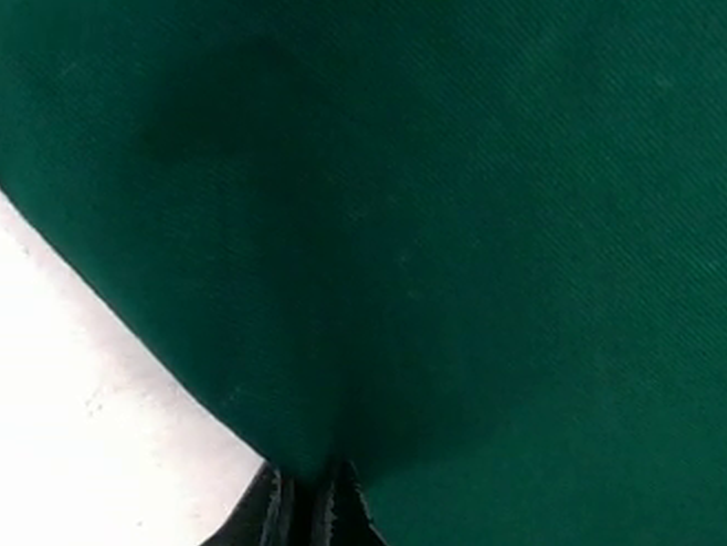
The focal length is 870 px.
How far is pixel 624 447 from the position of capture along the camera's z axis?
15.5cm

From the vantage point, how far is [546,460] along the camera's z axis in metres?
0.155

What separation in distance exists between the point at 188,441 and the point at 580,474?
7.2 cm

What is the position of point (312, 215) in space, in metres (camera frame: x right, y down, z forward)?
(-0.008, -0.008, 0.132)

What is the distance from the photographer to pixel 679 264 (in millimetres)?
139

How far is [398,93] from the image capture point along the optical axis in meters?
0.125

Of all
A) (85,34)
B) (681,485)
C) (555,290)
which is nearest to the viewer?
(85,34)

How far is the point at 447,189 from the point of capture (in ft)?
0.432

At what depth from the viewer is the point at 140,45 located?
119mm

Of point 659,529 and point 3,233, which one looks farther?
point 659,529

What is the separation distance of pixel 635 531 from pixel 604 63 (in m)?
0.091

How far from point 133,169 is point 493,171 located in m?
0.052

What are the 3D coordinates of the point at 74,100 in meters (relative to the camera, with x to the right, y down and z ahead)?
(-0.040, -0.023, 0.122)

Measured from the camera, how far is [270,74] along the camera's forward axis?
0.403 feet

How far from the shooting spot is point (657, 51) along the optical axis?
0.124 metres

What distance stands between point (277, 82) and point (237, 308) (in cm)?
3.5

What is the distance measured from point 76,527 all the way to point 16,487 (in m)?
0.014

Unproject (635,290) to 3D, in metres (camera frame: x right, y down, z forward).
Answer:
(0.043, 0.003, 0.141)

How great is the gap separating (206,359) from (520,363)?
2.04 inches

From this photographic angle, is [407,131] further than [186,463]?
No

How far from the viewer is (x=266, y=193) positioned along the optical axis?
0.129 meters

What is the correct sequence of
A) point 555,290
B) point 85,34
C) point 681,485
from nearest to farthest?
point 85,34, point 555,290, point 681,485
